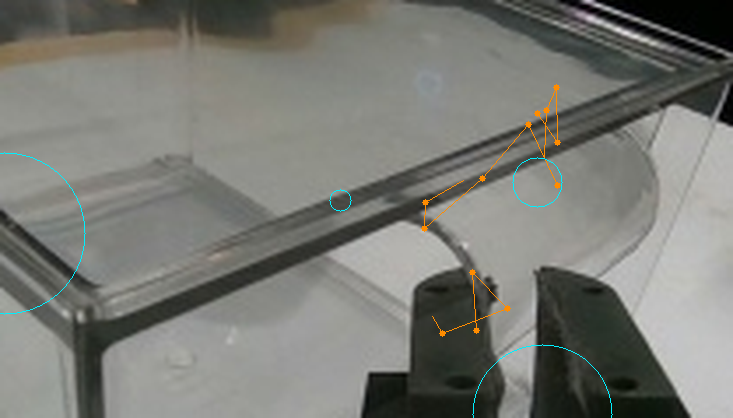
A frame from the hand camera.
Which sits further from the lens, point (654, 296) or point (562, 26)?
point (654, 296)
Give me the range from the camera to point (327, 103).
25.3 cm
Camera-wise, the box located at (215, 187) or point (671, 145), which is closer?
point (671, 145)
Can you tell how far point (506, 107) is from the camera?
20.0 cm
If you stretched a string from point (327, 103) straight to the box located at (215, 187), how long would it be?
7.6 cm
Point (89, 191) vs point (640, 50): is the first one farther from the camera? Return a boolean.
true
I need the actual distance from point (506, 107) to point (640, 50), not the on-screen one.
4.0 cm
